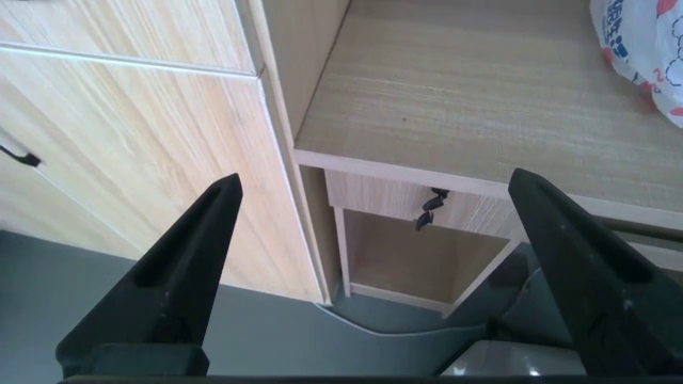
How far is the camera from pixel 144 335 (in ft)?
0.230

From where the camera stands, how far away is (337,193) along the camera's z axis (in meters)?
0.473

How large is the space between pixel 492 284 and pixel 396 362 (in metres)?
0.349

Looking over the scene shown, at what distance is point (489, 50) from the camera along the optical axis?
0.466 meters

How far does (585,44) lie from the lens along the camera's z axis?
0.467 metres

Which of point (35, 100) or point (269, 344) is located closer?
point (35, 100)

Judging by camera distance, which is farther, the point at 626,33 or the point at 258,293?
the point at 258,293

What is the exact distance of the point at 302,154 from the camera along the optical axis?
1.274 feet

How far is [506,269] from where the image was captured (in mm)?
1000

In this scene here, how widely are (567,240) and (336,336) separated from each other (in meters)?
0.902

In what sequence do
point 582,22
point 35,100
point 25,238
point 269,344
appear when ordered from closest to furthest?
point 35,100, point 582,22, point 269,344, point 25,238

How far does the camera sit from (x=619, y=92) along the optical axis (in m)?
0.417

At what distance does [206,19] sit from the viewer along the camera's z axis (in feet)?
0.828

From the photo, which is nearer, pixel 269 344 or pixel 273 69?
pixel 273 69

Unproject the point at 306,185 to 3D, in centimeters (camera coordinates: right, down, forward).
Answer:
(-4.1, -1.7, 45.3)

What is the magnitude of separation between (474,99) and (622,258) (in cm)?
37.0

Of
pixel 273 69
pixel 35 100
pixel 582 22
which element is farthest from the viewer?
pixel 582 22

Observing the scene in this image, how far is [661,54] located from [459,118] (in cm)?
19.8

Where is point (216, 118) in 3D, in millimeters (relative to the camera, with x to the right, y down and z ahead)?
(-121, -78, 345)

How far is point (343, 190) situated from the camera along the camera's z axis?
46.4 centimetres

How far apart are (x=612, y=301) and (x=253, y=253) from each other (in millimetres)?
631

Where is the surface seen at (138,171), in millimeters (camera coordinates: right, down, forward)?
(-270, -36, 470)

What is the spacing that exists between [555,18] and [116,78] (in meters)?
0.571
